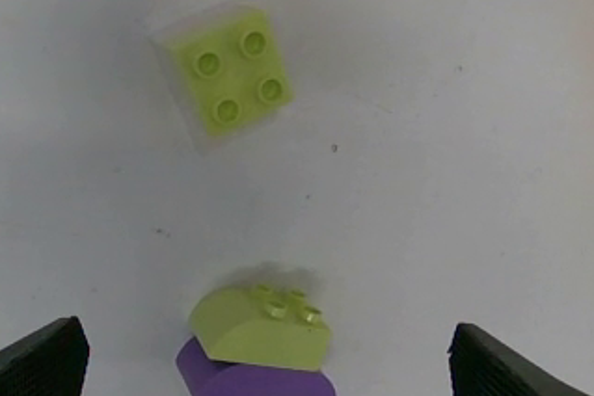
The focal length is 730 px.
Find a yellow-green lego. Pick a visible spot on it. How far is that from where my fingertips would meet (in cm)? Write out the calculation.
Where the fingertips would meet: pixel (264, 331), depth ~ 14.9 cm
Yellow-green lego: pixel (261, 324), depth ~ 27.8 cm
Ahead = object depth - fingertip depth = 27.8 - 14.9 = 12.9 cm
Right of the fingertips ~ -0.6 cm
Down from the fingertips ~ 1.3 cm
Straight-line distance = sqrt(ahead**2 + right**2 + down**2) = sqrt(12.9**2 + (-0.6)**2 + 1.3**2) = 13.0 cm
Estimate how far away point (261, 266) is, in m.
0.305
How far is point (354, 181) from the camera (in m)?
0.307
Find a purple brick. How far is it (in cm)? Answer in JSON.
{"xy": [215, 383], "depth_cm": 27.9}
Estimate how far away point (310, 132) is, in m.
0.291
